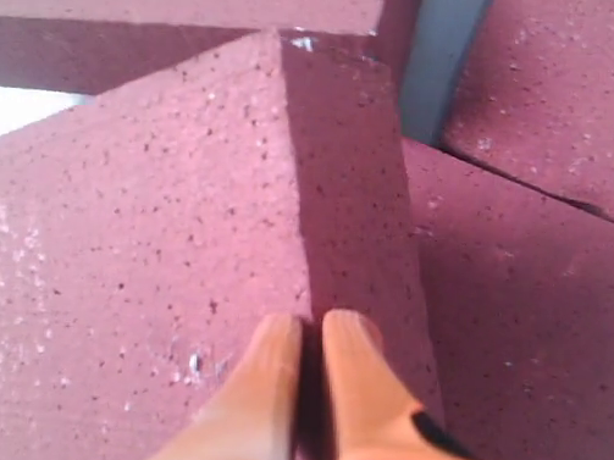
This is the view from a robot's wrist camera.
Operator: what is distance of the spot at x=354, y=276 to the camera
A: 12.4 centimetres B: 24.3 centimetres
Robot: A
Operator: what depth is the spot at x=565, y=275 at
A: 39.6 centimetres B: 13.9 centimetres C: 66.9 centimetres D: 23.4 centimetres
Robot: D
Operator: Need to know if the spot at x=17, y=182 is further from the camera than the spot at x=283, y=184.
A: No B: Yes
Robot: B
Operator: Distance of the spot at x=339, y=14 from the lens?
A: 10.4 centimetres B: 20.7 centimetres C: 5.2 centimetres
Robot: B
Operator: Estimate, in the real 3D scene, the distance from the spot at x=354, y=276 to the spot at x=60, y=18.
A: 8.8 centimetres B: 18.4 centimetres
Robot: B
